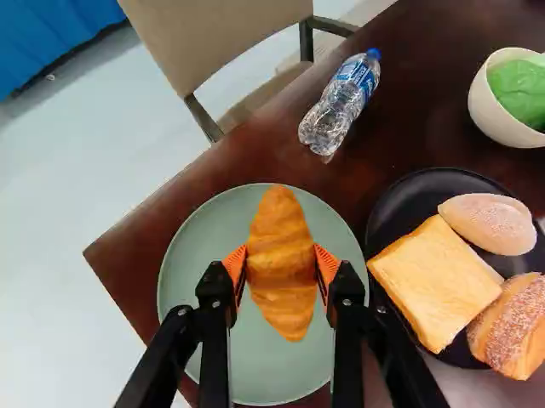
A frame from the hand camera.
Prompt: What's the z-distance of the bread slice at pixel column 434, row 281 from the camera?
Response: Looks like 22.9 centimeters.

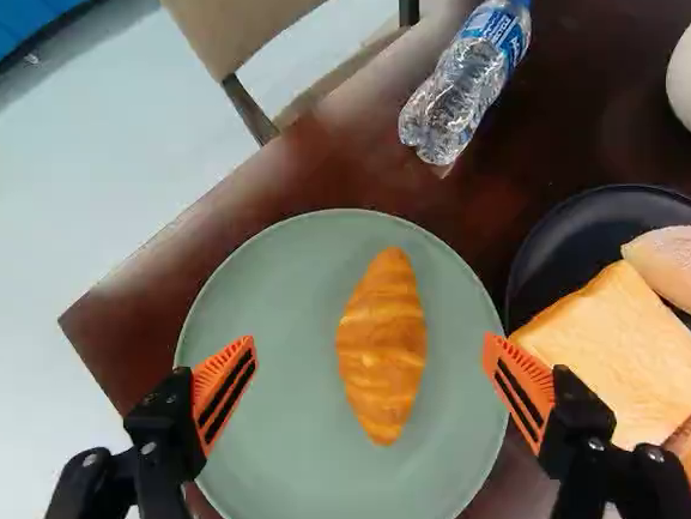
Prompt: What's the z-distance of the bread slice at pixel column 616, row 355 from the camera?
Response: Looks like 18.3 centimeters.

